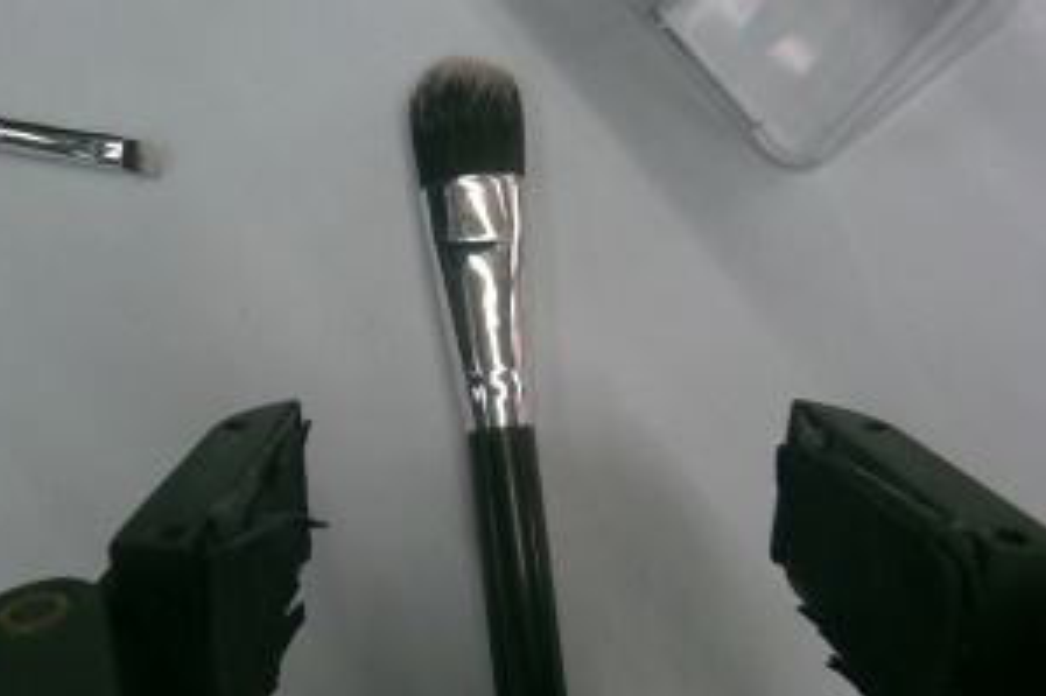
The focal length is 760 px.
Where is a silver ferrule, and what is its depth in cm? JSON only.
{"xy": [474, 218], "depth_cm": 14.0}
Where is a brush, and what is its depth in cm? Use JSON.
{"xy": [463, 103], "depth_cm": 13.8}
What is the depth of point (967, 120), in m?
0.143
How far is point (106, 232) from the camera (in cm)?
14.5
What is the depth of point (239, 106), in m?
0.146
